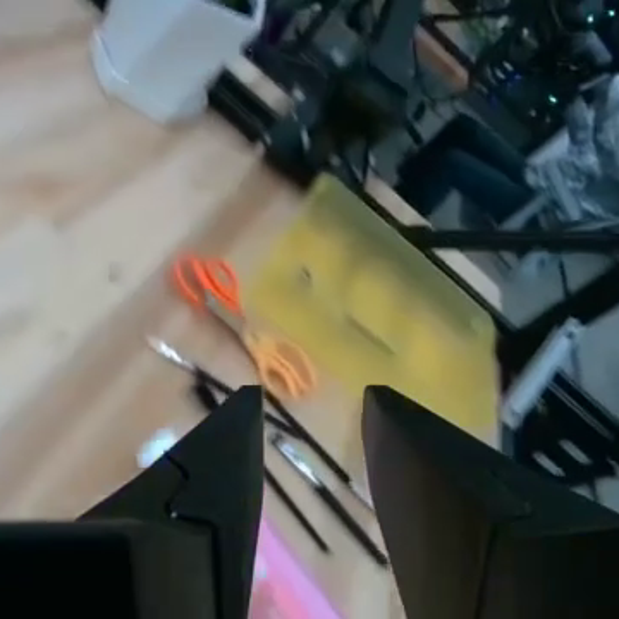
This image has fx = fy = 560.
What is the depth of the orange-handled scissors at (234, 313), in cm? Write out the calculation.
Real size ≈ 16.1 cm
Opposite edges: (185, 256), (305, 395)
Size in the image = √((305 − 185)² + (395 − 256)²) = 184 px
Distance from the camera = focal length × real size / size in the image = 560 × 16.1 / 184 = 49.0 cm
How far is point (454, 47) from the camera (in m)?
1.848
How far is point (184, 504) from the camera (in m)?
0.061
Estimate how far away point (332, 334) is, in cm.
55.3
